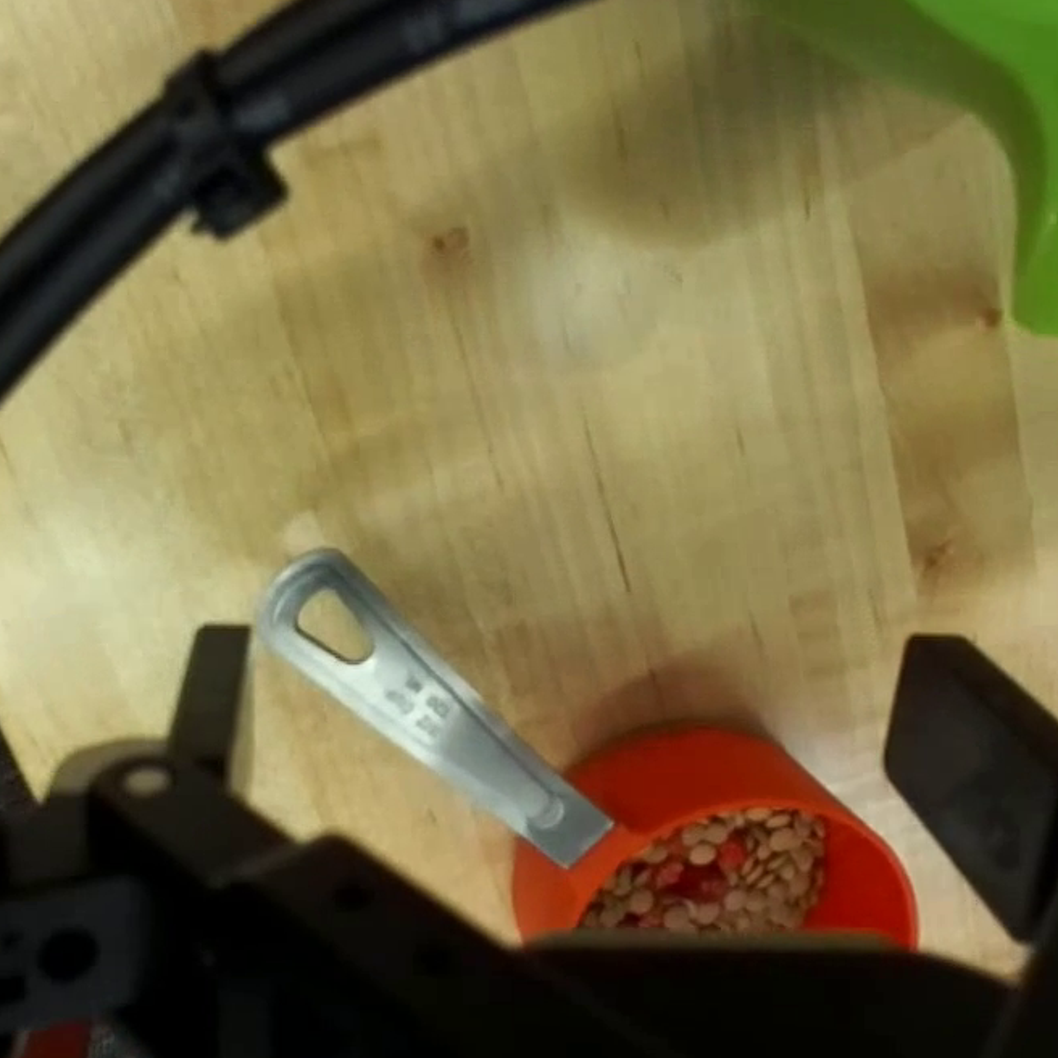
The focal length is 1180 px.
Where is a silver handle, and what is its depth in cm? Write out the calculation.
Position in the image: (399, 687)
Opposite edges: (279, 575), (570, 863)
Size in the image = √((570 - 279)² + (863 - 575)²) = 409 px
Real size ≈ 7.5 cm
Depth = focal length · real size / size in the image = 1180 · 7.5 / 409 = 21.6 cm
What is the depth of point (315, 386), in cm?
22.1
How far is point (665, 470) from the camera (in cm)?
23.3
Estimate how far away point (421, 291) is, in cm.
21.7
